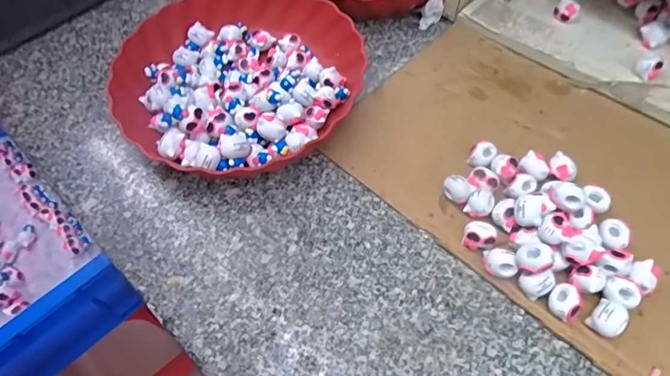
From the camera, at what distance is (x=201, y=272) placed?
376 millimetres

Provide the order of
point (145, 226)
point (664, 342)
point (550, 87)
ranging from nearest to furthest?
point (664, 342) → point (145, 226) → point (550, 87)

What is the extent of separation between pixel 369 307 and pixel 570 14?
0.394 metres

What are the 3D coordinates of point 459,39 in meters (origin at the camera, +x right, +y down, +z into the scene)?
(0.142, -0.170, 0.507)

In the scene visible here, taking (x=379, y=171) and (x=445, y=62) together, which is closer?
(x=379, y=171)

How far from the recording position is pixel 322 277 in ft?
1.216

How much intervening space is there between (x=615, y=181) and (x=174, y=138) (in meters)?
0.400

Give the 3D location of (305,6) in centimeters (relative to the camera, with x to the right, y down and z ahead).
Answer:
(-3.2, -19.8, 48.3)

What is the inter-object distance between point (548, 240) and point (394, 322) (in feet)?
0.438

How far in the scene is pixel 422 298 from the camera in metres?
0.360

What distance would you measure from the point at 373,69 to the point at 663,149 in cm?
28.9

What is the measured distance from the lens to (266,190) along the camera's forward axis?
415 mm

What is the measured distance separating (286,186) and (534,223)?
0.215m

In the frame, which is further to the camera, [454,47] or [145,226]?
[454,47]

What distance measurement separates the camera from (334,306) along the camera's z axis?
0.359m

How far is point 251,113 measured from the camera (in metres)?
0.404

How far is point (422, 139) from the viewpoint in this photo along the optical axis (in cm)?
43.0

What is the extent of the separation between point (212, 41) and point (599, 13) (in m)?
0.440

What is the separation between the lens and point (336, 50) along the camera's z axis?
0.484 meters

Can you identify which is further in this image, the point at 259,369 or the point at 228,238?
the point at 228,238

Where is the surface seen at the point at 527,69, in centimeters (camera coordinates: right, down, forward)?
(20.7, -12.7, 47.7)

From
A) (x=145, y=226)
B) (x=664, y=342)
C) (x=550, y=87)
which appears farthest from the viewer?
(x=550, y=87)

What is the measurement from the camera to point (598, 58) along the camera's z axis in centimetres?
46.9
